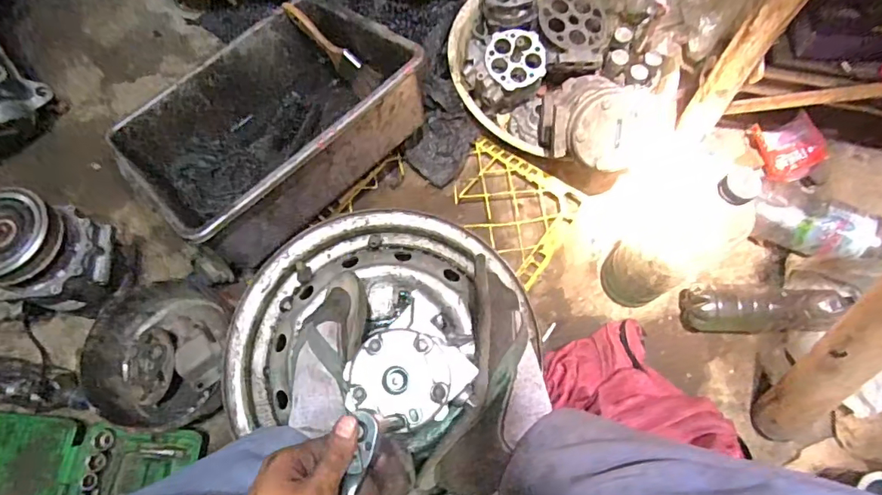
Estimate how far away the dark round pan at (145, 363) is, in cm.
70.4
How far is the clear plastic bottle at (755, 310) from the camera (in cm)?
71.8
